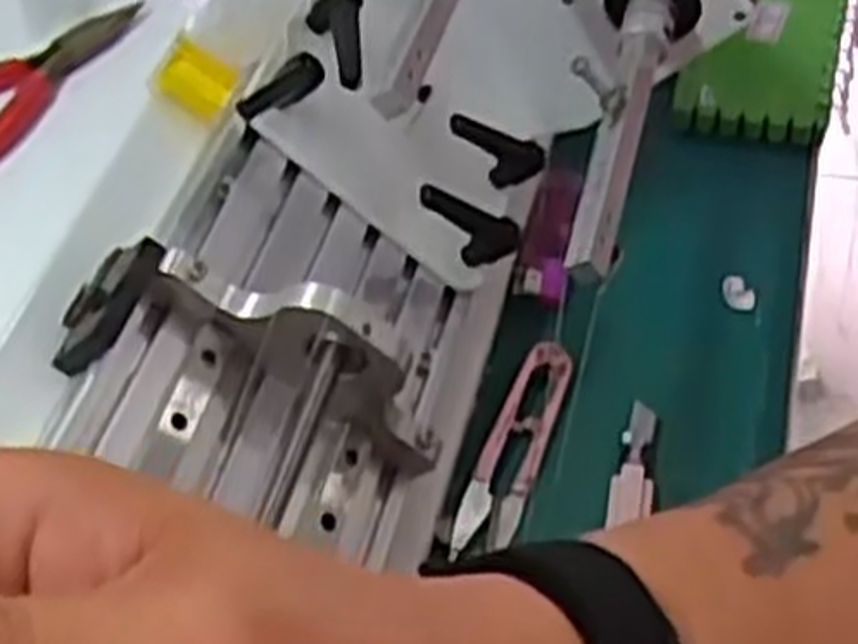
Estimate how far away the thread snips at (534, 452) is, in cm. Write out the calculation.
Edge pixels: (542, 340), (459, 554)
Actual size ≈ 8.8 cm
Apparent size = √((542 - 459)² + (554 - 340)²) = 230 px
Focal length ≈ 1290 px
Distance = focal length · actual size / apparent size = 1290 · 8.8 / 230 = 49.4 cm
